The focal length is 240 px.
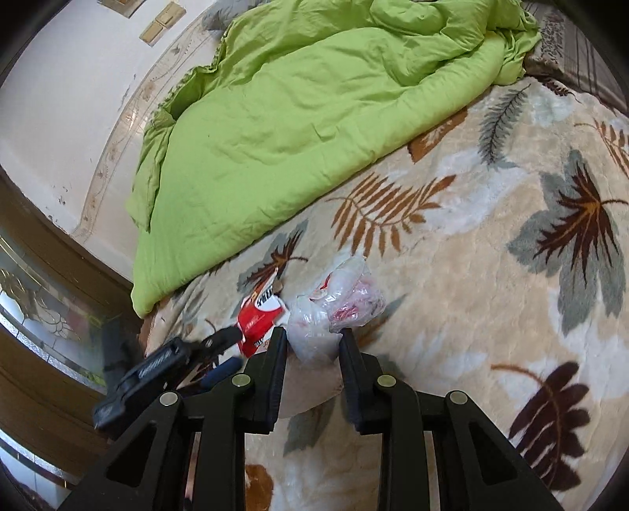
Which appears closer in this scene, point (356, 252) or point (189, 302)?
point (356, 252)

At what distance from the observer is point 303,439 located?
0.165 meters

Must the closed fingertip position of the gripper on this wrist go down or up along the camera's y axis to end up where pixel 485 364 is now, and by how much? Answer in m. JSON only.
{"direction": "down", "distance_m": 0.022}

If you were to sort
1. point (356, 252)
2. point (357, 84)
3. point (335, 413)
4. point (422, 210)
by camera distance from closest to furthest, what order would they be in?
point (335, 413) → point (422, 210) → point (356, 252) → point (357, 84)

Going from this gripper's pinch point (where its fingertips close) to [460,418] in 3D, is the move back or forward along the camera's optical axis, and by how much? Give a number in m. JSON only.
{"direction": "back", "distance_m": 0.074}

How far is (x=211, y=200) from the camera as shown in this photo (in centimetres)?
42.7

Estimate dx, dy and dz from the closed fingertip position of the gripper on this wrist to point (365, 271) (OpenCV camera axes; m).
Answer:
(0.029, -0.036, 0.001)

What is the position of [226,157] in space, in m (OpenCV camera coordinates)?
(-0.166, -0.226, 0.421)

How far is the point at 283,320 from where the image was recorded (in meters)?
0.247

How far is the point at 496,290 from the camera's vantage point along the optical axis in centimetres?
13.3

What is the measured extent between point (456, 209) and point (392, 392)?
0.620 feet

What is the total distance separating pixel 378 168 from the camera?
31.0cm

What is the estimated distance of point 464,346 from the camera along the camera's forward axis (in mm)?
131

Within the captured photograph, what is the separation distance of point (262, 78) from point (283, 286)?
1.494 ft

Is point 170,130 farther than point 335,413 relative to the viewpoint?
Yes

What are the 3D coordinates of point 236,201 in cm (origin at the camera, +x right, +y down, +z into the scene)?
(-13.2, -12.5, 40.6)

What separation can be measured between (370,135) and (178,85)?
1.857ft

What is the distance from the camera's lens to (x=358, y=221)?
27.8 cm

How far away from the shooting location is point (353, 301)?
0.395ft

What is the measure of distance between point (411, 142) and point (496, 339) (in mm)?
293

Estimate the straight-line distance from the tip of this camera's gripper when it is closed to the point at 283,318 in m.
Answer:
0.121

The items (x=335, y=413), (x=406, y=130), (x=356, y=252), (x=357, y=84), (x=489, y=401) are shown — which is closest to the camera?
(x=489, y=401)

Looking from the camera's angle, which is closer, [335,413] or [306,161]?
[335,413]

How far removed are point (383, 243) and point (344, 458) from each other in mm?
196

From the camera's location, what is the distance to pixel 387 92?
12.59 inches

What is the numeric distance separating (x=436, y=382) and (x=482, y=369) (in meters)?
0.033

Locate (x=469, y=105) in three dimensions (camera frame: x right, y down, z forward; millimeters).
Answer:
(249, -259, 248)
